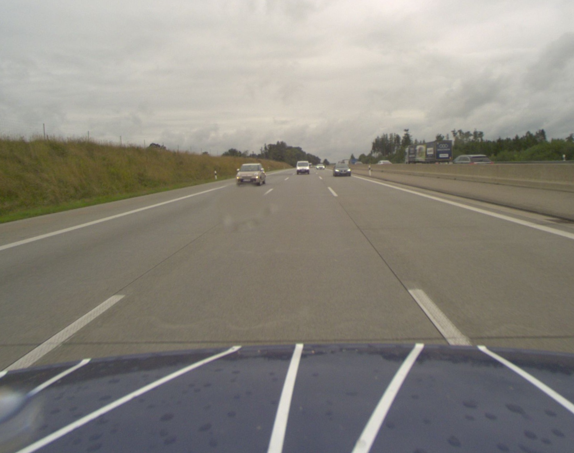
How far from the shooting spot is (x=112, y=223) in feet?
36.5

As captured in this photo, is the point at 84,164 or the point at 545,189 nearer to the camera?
the point at 545,189

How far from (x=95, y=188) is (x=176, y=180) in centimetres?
1229

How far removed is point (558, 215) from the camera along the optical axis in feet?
30.0

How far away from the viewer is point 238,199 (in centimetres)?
1704

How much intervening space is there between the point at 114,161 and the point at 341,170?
79.2ft

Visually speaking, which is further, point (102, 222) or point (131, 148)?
point (131, 148)

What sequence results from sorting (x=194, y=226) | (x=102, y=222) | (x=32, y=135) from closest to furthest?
(x=194, y=226), (x=102, y=222), (x=32, y=135)

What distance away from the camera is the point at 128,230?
9.89m

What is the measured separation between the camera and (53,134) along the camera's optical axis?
24.3 metres

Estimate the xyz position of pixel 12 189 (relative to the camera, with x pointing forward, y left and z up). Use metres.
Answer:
(16.59, 12.47, 1.75)

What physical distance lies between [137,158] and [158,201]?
1739 centimetres

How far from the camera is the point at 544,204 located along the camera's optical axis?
1058 cm

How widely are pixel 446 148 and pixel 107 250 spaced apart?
4908cm

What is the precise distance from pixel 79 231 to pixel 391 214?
8.95 meters

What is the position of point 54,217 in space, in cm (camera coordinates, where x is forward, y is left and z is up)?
(1298, 819, 39)

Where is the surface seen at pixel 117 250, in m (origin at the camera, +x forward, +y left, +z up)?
(7.54, 3.43, -0.44)

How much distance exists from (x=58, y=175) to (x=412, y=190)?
1974 centimetres

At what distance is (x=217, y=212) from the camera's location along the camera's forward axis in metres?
12.8

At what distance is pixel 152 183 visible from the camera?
29619mm

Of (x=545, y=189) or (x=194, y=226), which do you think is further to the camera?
(x=545, y=189)

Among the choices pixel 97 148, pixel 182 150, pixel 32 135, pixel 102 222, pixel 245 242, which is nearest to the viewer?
pixel 245 242

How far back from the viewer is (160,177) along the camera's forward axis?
32013 millimetres
